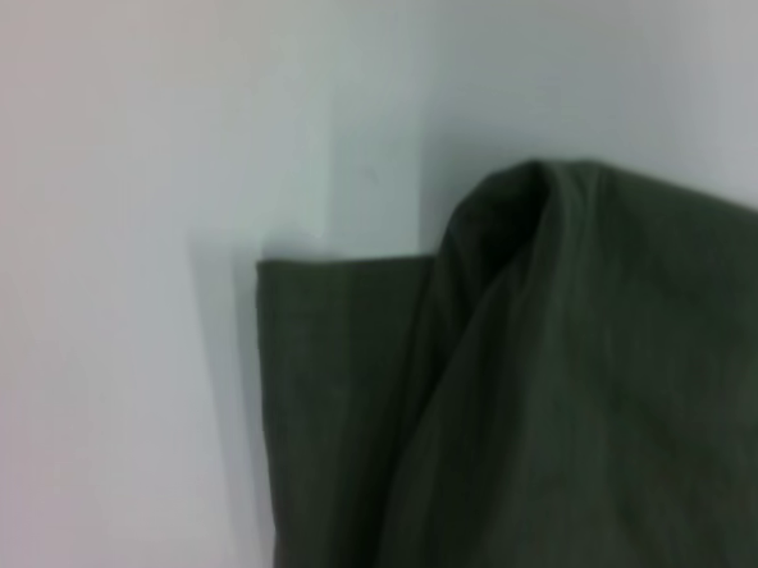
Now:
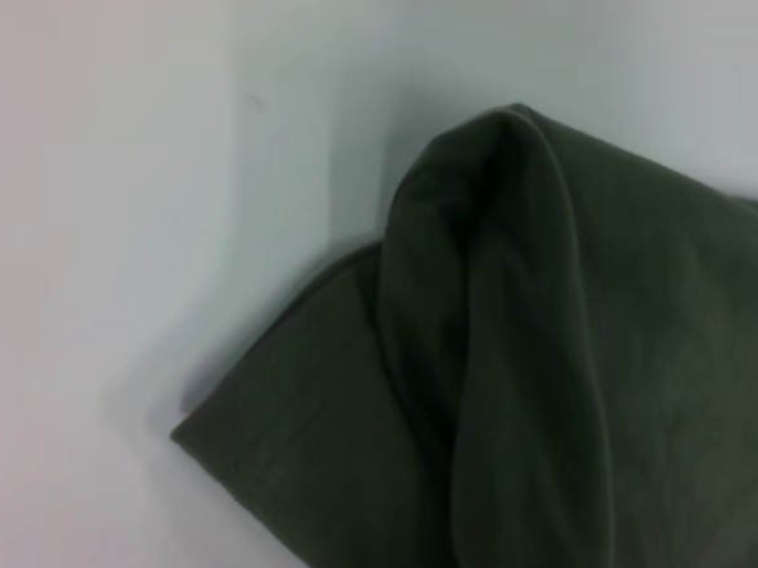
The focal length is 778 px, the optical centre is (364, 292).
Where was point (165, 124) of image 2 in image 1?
[307, 196]
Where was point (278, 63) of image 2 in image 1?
[391, 140]
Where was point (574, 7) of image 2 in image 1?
[637, 69]
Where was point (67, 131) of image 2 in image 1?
[235, 207]
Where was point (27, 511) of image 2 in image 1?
[219, 510]
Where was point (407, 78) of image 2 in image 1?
[497, 143]
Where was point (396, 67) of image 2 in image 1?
[486, 134]
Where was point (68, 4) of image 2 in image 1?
[231, 109]
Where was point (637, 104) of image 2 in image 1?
[702, 148]
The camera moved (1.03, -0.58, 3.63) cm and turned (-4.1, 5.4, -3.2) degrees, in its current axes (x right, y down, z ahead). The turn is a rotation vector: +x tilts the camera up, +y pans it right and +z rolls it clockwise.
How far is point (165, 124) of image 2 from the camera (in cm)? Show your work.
In image 1: (307, 196)
Lens distortion: small
With the camera's turn undone = (307, 196) rotated by (4.1, -5.4, 3.2) degrees = (239, 132)
Parallax in x = 239 − 165 = 74 px
Pixels from centre = 239 − 364 = -125 px
Depth = (focal length × move right − pixels from centre × move ahead) / parallax = (778 × 1.03 − (-125) × 3.63) / 74 = (801.34 − (-453.75)) / 74 = 1255.09 / 74 = 17.0 cm
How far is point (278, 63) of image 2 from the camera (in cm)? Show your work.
In image 1: (391, 140)
Lens distortion: small
With the camera's turn undone = (391, 140) rotated by (4.1, -5.4, 3.2) degrees = (328, 81)
Parallax in x = 328 − 278 = 50 px
Pixels from centre = 328 − 364 = -36 px
Depth = (focal length × move right − pixels from centre × move ahead) / parallax = (778 × 1.03 − (-36) × 3.63) / 50 = (801.34 − (-130.68)) / 50 = 932.02 / 50 = 18.6 cm
